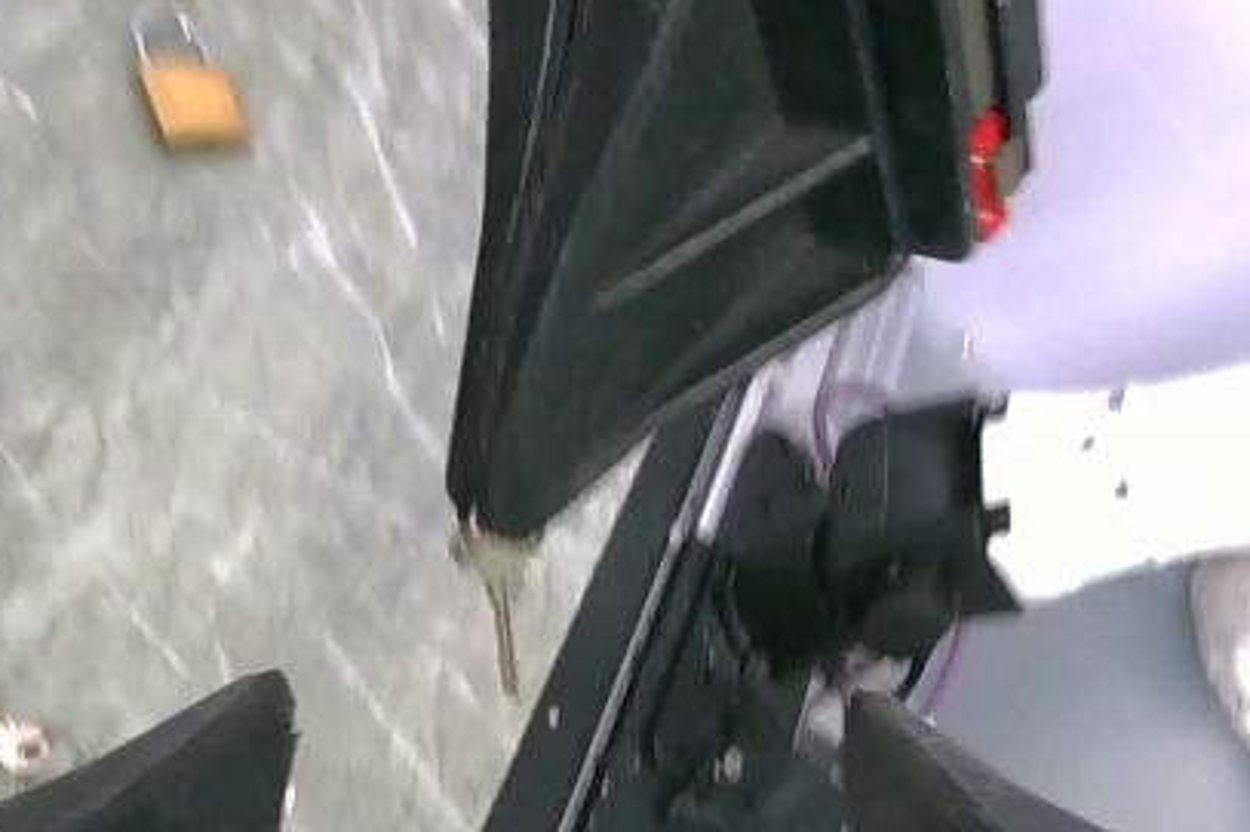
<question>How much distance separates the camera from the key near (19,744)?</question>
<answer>Roughly 361 millimeters.</answer>
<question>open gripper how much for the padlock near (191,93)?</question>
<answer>Roughly 34 millimeters.</answer>
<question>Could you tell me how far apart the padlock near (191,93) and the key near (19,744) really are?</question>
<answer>Roughly 256 millimeters.</answer>
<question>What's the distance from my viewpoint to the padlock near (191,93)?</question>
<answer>Roughly 460 millimeters.</answer>
